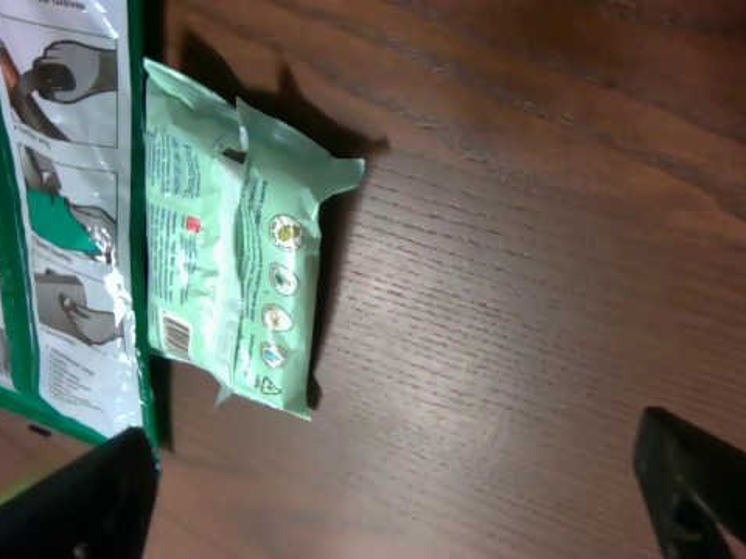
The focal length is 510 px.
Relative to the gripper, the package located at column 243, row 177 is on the left.
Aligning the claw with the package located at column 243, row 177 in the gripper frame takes 0.045 m to the left and 0.033 m up.
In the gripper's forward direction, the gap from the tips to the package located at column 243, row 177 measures 0.087 m.
